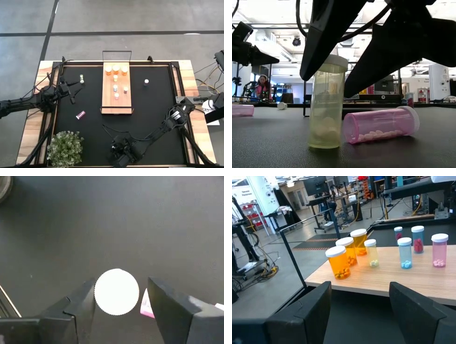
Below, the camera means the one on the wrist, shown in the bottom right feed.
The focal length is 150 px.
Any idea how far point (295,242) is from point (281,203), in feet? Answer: 3.5 ft
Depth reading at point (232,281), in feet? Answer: 7.2 ft
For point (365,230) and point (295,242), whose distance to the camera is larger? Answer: point (295,242)
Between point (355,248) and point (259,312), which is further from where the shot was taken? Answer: point (259,312)
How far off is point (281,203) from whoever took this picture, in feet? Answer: 11.3 ft
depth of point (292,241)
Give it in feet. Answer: 10.9 ft
